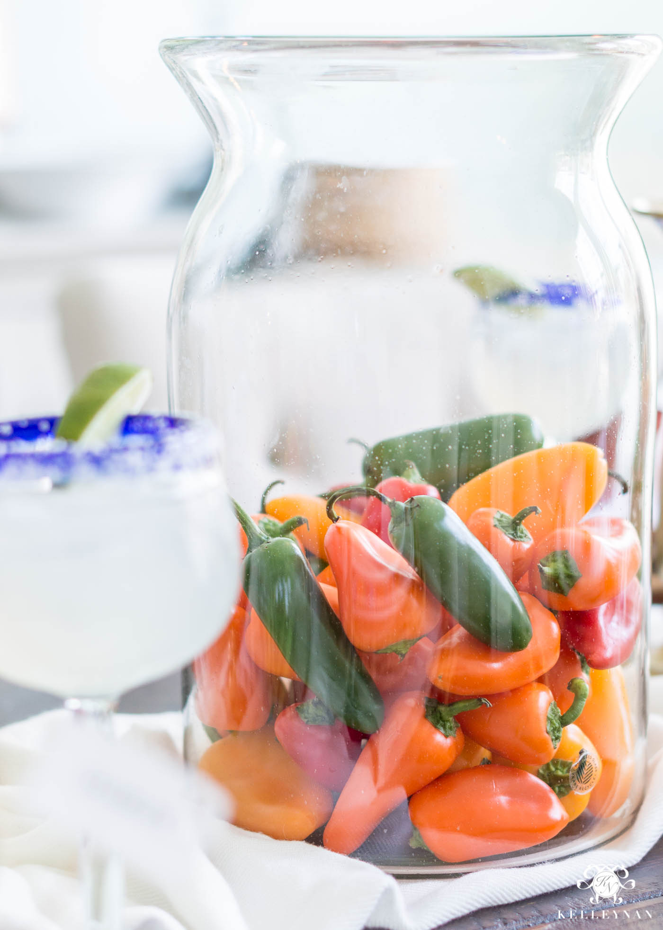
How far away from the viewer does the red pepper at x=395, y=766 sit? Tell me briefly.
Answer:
Around 56.9 centimetres.
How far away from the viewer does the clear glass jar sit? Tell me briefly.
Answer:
Around 58.5 centimetres.
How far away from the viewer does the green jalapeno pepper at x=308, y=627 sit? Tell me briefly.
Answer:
Around 57.5 centimetres.
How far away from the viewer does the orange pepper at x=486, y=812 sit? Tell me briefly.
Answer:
Around 56.8 centimetres.
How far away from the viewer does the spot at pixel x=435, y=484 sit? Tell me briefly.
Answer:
Around 62.3 centimetres.
